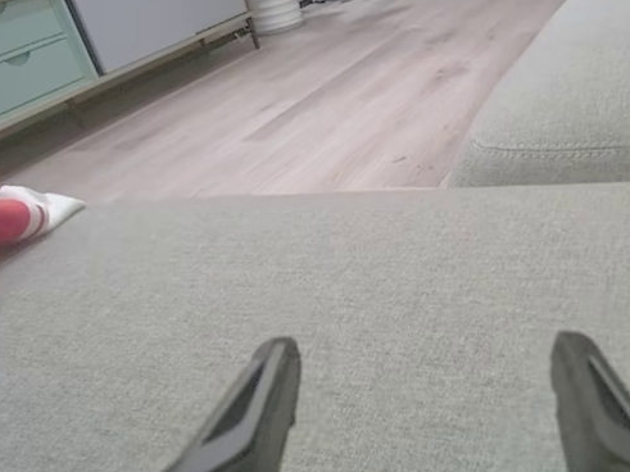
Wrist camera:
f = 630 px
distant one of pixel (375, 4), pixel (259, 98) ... pixel (375, 4)
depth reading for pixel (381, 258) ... 0.28m
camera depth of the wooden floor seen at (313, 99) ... 2.08m
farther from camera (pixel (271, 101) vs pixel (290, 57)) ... pixel (290, 57)
